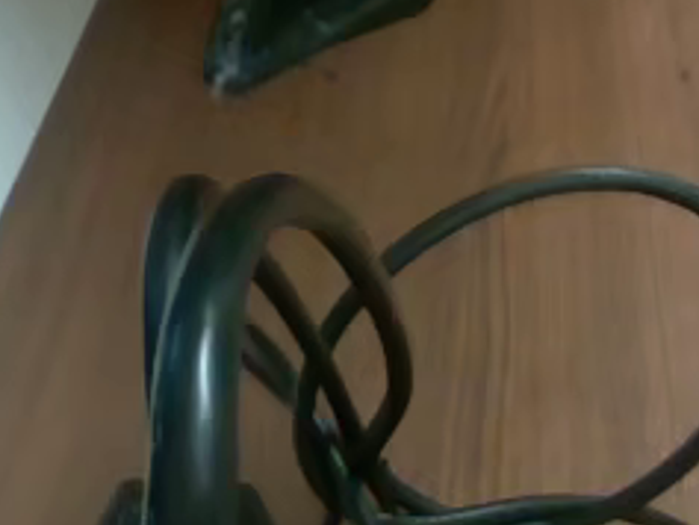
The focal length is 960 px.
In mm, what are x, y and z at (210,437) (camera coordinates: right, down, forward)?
(-11, 14, 75)

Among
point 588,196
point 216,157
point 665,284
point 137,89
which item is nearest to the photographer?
point 665,284

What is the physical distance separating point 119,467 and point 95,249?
0.20 m

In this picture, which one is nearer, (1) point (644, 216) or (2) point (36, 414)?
(1) point (644, 216)

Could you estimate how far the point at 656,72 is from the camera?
59.1cm

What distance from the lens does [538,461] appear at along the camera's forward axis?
0.46 metres

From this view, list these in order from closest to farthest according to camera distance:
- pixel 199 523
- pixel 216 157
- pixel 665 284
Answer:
pixel 199 523, pixel 665 284, pixel 216 157

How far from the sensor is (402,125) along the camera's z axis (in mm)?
648

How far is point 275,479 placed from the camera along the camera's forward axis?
0.51m

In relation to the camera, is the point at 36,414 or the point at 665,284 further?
the point at 36,414

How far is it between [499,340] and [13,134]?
0.49 metres

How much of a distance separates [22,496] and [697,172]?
423 millimetres

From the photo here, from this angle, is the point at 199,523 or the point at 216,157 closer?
the point at 199,523

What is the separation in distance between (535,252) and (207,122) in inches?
12.19

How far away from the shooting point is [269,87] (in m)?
0.74

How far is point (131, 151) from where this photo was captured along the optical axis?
0.76 meters

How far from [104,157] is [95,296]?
0.519 ft

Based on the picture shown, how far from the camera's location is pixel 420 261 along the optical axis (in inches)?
22.26

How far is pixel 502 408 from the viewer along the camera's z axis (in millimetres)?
483

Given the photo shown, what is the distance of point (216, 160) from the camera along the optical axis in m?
0.70

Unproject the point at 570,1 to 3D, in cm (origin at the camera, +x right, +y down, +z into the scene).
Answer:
(14.6, -17.7, 66.4)

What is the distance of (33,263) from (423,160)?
1.012 feet

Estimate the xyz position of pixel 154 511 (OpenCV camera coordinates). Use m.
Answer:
(-0.015, 0.019, 0.074)
